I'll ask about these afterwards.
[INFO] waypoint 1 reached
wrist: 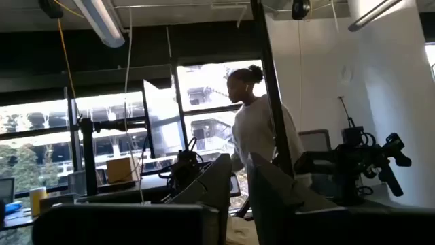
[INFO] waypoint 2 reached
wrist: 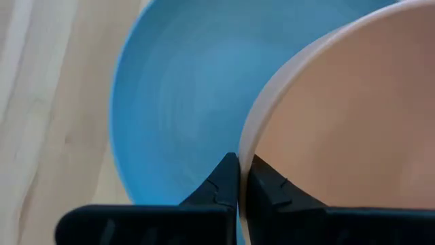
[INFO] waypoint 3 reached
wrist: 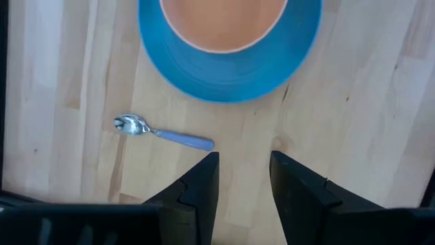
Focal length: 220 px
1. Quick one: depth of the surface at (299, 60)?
0.30 m
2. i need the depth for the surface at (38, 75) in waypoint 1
2.90 m
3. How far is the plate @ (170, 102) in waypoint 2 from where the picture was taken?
0.18 m
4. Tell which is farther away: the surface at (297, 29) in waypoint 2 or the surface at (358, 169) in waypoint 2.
The surface at (297, 29) in waypoint 2
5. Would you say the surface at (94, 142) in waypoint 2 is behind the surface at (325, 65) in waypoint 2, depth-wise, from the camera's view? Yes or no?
Yes
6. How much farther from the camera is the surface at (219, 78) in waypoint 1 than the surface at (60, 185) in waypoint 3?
3.13 m
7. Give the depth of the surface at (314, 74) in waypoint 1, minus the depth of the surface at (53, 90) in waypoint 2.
3.19 m
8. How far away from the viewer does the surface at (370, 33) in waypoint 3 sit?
0.31 m
